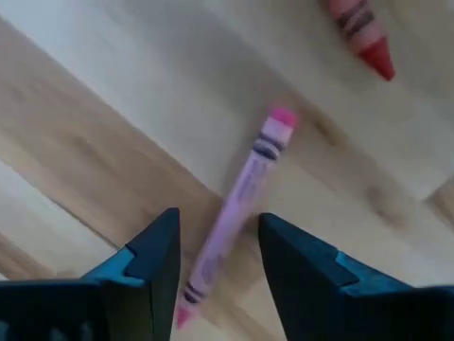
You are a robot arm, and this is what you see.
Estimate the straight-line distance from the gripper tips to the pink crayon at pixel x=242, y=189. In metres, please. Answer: Roughly 0.013m.
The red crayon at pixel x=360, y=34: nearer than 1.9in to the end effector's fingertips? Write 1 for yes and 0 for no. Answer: 0
